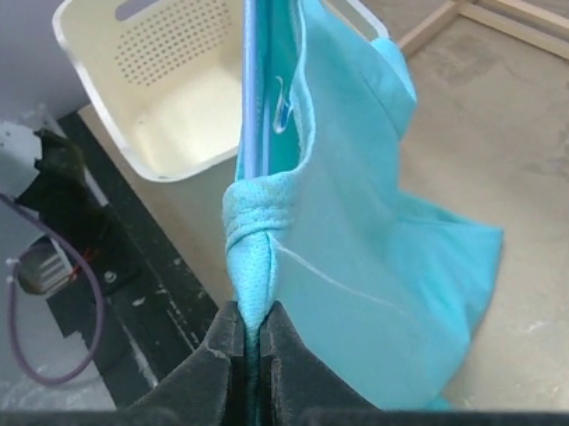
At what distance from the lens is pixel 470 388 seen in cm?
50.2

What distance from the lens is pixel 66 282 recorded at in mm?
653

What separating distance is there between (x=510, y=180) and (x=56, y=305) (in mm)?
544

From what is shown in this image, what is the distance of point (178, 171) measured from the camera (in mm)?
731

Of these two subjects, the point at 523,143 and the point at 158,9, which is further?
the point at 158,9

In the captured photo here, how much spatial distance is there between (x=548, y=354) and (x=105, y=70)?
619mm

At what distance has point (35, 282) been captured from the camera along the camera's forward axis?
66.3cm

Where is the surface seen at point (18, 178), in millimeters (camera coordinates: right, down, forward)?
(-275, -36, 556)

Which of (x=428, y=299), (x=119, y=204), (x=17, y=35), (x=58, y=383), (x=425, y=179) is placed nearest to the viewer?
(x=428, y=299)

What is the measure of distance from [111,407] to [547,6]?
75.1 cm

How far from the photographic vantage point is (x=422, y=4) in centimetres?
82.4

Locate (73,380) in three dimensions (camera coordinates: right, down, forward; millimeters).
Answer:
(-232, 184, 580)

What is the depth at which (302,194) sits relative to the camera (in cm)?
15.7

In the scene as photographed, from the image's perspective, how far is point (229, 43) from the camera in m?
0.816

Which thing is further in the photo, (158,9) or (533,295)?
(158,9)

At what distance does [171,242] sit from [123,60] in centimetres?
26.7

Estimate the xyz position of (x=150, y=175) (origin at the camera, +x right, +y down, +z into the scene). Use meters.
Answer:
(-0.115, -0.032, 0.467)

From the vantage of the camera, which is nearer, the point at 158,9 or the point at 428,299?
the point at 428,299

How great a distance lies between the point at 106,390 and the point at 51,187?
225 millimetres

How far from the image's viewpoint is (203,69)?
819 mm

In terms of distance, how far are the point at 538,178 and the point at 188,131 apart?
0.446 m

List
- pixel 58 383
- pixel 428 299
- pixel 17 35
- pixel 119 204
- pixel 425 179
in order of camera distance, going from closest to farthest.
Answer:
pixel 428 299, pixel 58 383, pixel 425 179, pixel 119 204, pixel 17 35

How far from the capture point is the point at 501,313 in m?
0.537
